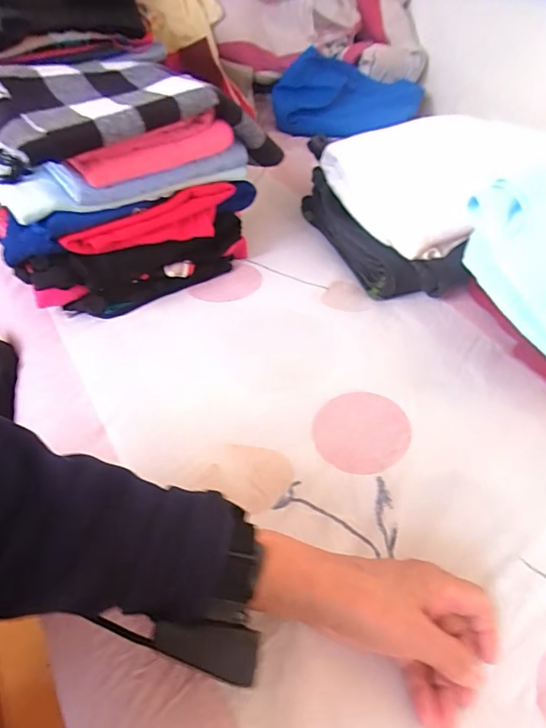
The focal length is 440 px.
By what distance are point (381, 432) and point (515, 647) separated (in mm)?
200

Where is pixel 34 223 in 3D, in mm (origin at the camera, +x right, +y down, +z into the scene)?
(-256, -151, 474)

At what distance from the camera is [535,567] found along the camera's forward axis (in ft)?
1.206

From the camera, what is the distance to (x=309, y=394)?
1.580 feet

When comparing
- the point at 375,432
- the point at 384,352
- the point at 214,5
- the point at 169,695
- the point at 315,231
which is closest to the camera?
the point at 169,695

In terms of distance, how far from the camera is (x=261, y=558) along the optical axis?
0.942 feet

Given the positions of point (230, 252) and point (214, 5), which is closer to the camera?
point (230, 252)

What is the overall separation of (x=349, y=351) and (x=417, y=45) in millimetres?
956

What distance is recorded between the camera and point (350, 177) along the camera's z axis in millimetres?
701

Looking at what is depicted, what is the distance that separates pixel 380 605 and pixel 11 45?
2.281ft

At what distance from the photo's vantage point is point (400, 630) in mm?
279

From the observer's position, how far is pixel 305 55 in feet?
2.847

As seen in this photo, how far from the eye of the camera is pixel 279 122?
93.7 cm

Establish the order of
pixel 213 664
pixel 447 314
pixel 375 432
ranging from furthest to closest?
pixel 447 314
pixel 375 432
pixel 213 664

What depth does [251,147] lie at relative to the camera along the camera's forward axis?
554 millimetres

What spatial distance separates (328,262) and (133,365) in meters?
0.319

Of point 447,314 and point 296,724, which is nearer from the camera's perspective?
point 296,724

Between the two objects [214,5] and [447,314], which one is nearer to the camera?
[447,314]

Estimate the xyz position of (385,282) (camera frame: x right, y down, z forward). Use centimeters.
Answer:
(15.1, -11.0, 59.4)

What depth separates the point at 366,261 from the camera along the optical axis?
1.987ft

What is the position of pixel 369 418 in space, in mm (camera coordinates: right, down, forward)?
(100, 57, 460)

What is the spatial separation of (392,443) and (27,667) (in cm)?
69.5

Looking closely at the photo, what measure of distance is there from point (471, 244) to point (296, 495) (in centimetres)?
34.0
